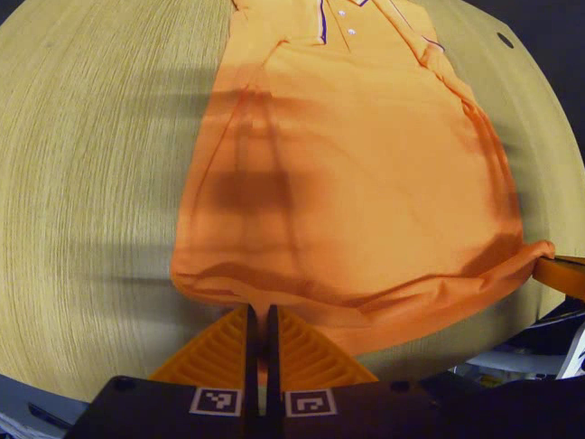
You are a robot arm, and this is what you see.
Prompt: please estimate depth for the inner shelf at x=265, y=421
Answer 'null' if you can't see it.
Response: null

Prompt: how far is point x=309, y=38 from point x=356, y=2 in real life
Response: 130 millimetres

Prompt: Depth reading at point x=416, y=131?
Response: 268 millimetres

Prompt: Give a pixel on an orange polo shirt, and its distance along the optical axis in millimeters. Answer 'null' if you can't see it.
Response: x=344, y=159, 241 millimetres

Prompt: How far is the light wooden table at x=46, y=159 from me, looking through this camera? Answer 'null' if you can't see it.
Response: 183 millimetres

